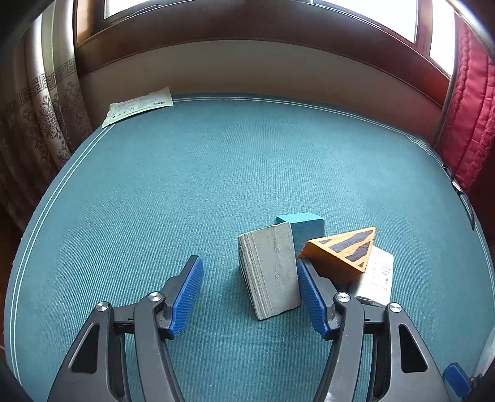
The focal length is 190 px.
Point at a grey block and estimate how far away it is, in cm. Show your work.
Position in the image: (272, 272)
Edges: (243, 276), (296, 267)
Span in the image = sqrt((296 - 243)**2 + (276 - 267)**2) = 54 px
Actual span ~ 3.0 cm
Depth = focal length * actual span / span in the image = 190 * 3.0 / 54 = 10.6 cm
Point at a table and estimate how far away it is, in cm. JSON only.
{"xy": [185, 185], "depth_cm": 17.2}
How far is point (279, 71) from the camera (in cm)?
32.2
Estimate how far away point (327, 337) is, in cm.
6.0
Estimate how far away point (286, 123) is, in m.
0.258
